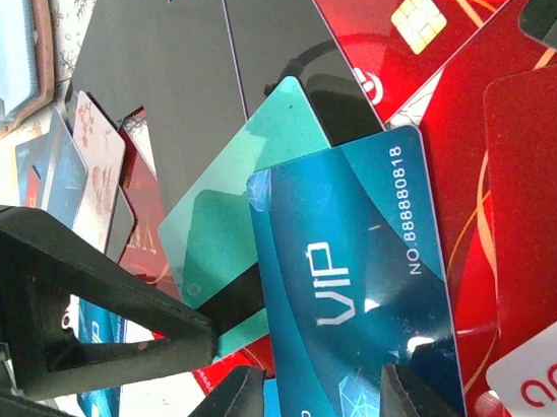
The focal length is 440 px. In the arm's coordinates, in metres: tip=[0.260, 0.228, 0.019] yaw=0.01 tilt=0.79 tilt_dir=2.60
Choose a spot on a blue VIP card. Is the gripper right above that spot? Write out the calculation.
Blue VIP card: pixel (343, 207)
Where the gripper would land: (357, 375)
Offset right in the picture ≈ -0.003 m
Offset up in the picture ≈ 0.040 m
Picture right, in the arm's axes = (cos(yaw), sin(yaw)) = (cos(0.01), sin(0.01)) = (1.000, 0.010)
Picture up, in the arm's axes = (-sin(yaw), cos(yaw)) = (-0.010, 1.000)
Move = offset right × picture right + offset up × picture up = -0.003 × (1.000, 0.010) + 0.040 × (-0.010, 1.000) = (-0.003, 0.040) m
Target = tip + move = (0.260, 0.228) + (-0.003, 0.040) = (0.257, 0.268) m
Distance to move = √((-0.003)² + 0.040²) = 0.040 m
Lined up (within 0.02 m)? 0.040 ≥ 0.02, so no
